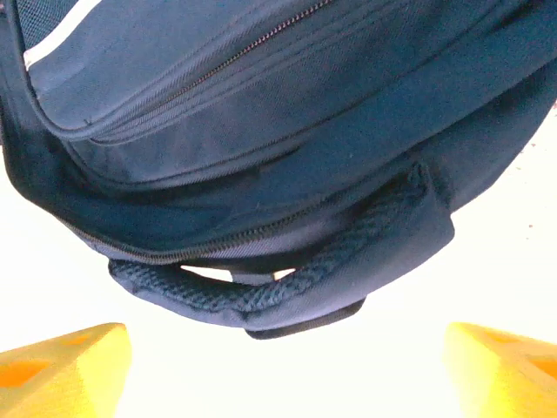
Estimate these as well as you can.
Depth to the padded handle at (x=287, y=292), please. In mm, please. Reply in plain English. -> The estimated depth of the padded handle at (x=287, y=292) from the camera is 120 mm.
I'm trying to figure out if the surface at (x=394, y=377) or the surface at (x=514, y=261) is closer to the camera. Which? Reply in plain English. -> Between the surface at (x=394, y=377) and the surface at (x=514, y=261), the one that comes first in depth is the surface at (x=514, y=261).
Which one's further back, the surface at (x=534, y=341) or the surface at (x=41, y=299)? Reply in plain English. -> Comparing how far the surface at (x=534, y=341) and the surface at (x=41, y=299) are from the camera, the farther is the surface at (x=41, y=299).
What's the depth to the surface at (x=161, y=64) (mm)? Reply in plain English. -> In this image, the depth of the surface at (x=161, y=64) is roughly 126 mm.
Now determine: the surface at (x=153, y=367) or the surface at (x=198, y=22), which is farther from the camera? Reply in plain English. -> Depth comparison of the surface at (x=153, y=367) and the surface at (x=198, y=22): the farther is the surface at (x=153, y=367).
